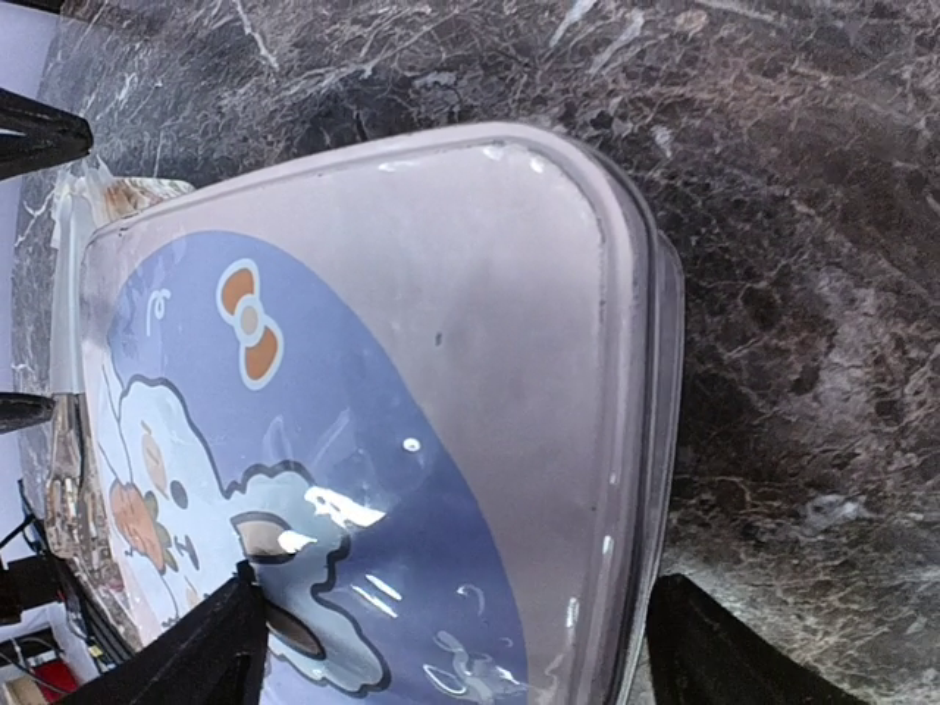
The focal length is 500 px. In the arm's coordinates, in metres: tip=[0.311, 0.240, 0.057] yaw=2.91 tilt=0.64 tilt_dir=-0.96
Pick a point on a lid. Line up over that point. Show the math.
Lid: pixel (367, 359)
Going straight down, the gripper lands at: (458, 609)
Offset right in the image ≈ -0.002 m
Offset up in the image ≈ 0.052 m
Image right, in the arm's axes = (cos(yaw), sin(yaw)) = (cos(2.91), sin(2.91)) = (-0.973, 0.230)
Image up, in the arm's axes = (-sin(yaw), cos(yaw)) = (-0.230, -0.973)
Move = offset right × image right + offset up × image up = -0.002 × (-0.973, 0.230) + 0.052 × (-0.230, -0.973) = (-0.010, -0.051) m
Goal = tip + move = (0.311, 0.240) + (-0.010, -0.051) = (0.301, 0.189) m
Length of the move = √((-0.010)² + (-0.051)²) = 0.052 m
Lined up before moving (within 0.02 m)? 0.052 ≥ 0.02, so no
